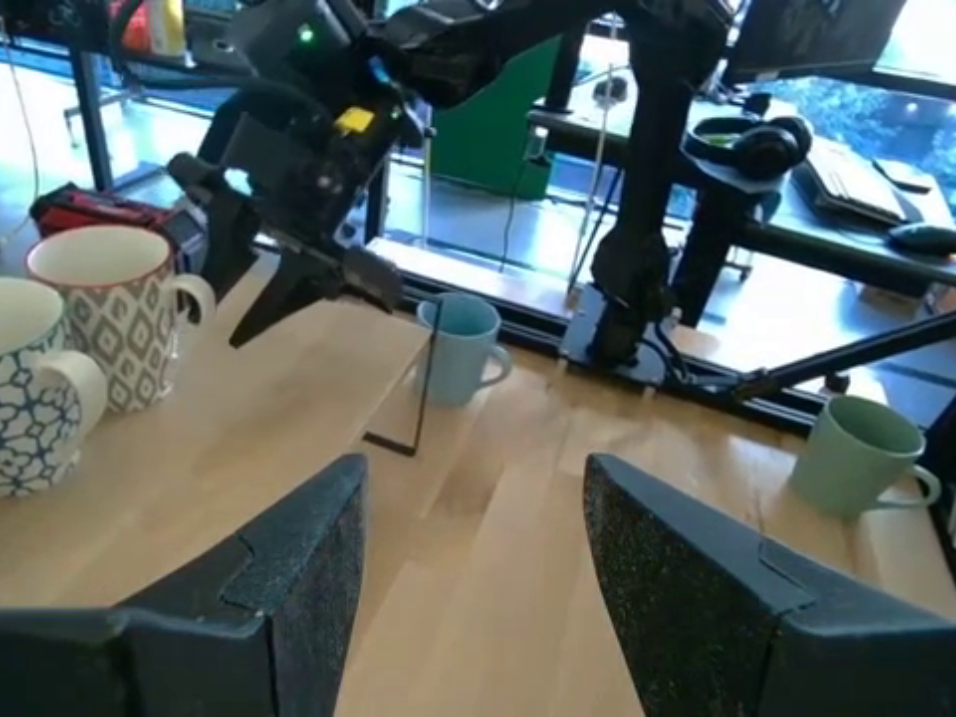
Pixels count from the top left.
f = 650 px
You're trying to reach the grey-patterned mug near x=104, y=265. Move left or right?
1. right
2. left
2
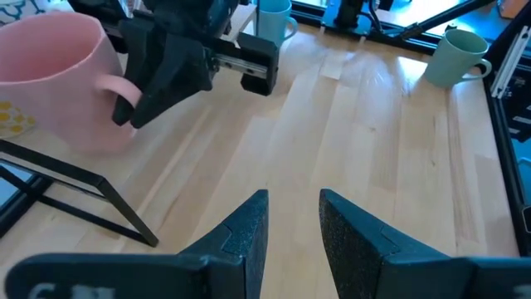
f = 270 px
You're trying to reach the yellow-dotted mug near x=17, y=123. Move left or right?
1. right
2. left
2
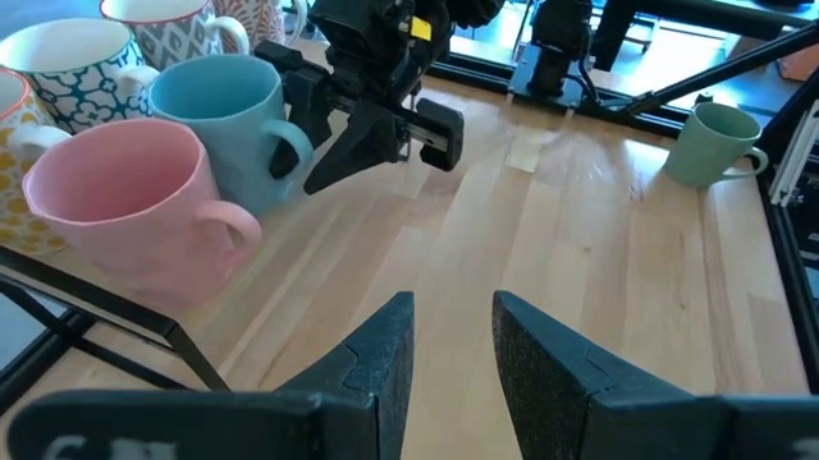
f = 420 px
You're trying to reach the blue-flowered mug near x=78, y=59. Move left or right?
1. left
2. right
1
